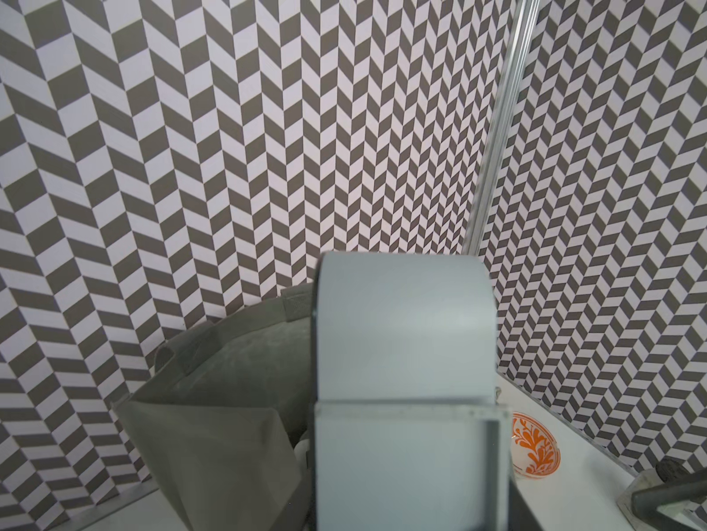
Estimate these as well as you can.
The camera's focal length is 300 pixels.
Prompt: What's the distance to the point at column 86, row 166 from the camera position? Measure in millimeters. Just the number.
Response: 322

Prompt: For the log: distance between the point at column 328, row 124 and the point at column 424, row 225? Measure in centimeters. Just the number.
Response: 32.6

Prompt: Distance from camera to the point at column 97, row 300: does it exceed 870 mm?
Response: No

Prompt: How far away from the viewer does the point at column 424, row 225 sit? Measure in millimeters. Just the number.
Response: 679

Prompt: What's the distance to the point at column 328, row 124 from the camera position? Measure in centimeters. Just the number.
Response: 44.7

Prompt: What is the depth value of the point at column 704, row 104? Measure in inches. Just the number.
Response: 15.9

